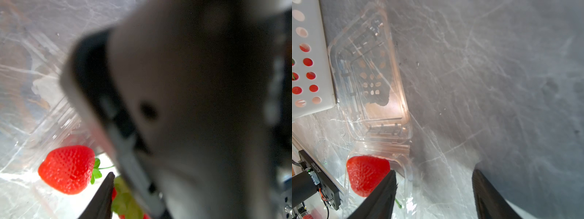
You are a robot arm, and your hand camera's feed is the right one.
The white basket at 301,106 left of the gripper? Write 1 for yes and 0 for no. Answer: 1
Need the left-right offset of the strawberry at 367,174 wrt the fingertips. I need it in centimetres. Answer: left 6.8
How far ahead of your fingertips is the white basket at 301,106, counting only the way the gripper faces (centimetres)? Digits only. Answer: 6.8
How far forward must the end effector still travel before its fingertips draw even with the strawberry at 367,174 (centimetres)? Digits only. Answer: 1.8
